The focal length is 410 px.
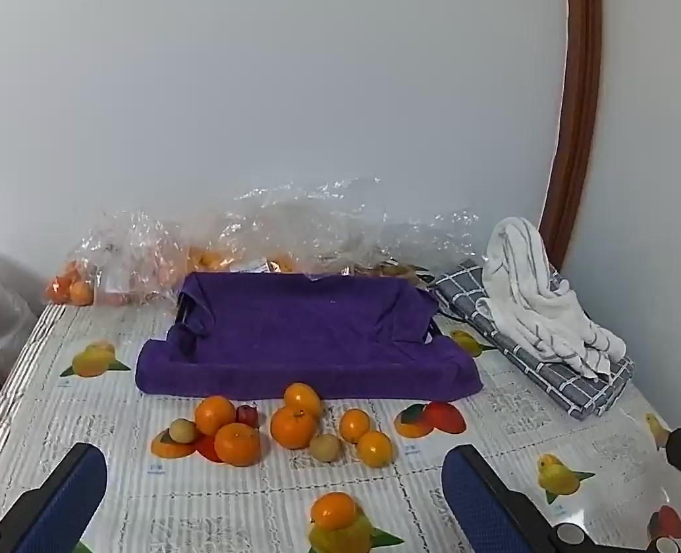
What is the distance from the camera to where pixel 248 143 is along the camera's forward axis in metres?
0.605

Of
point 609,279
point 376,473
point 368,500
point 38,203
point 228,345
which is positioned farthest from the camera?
point 609,279

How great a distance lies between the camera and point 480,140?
706 millimetres

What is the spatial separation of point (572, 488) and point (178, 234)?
2.036 feet

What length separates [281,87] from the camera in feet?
1.901

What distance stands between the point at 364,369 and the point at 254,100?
431 mm

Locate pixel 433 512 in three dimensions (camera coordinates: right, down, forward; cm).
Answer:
(9.0, 20.2, 30.7)

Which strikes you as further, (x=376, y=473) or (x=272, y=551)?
(x=376, y=473)

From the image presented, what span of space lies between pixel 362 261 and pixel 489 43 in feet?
1.580

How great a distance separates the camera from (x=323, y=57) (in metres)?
0.573

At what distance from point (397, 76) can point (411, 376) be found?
48.1 cm

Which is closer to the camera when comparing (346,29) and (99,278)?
(99,278)

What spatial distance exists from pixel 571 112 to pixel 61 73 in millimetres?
920

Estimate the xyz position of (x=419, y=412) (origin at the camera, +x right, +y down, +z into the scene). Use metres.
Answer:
(0.089, 0.145, 0.421)

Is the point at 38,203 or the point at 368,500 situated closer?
the point at 368,500

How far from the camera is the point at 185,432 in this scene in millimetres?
331

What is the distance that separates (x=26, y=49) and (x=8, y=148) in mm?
173

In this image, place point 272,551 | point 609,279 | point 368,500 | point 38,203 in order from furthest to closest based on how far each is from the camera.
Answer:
point 609,279 > point 38,203 > point 368,500 > point 272,551

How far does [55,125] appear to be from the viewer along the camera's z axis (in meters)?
0.492

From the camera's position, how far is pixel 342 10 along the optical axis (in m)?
0.544

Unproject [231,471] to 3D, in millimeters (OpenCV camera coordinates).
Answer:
(-93, 171, 318)

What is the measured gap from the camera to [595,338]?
19.70 inches

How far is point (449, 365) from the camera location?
44.2 cm
